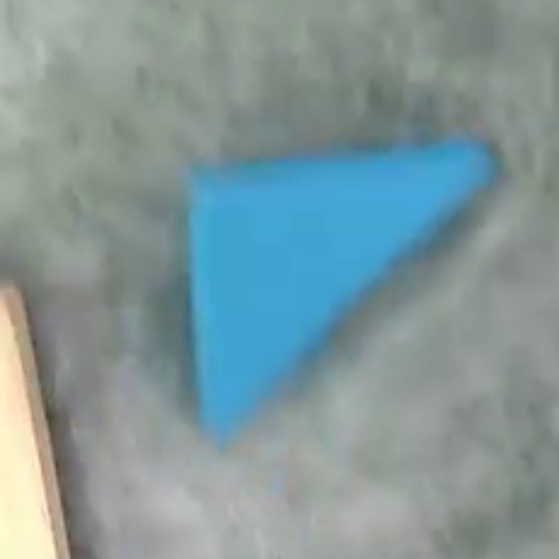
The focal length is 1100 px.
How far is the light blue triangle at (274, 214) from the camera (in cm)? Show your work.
Physical span ~ 2.3 cm
Endpoints: (229, 167), (357, 299)
Span in pixels = sqrt((357 - 229)**2 + (299 - 167)**2) = 184 px
Depth = focal length * physical span / span in pixels = 1100 * 2.3 / 184 = 13.8 cm
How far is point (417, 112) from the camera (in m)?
0.136
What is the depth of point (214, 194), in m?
0.137
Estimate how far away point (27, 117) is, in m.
0.142
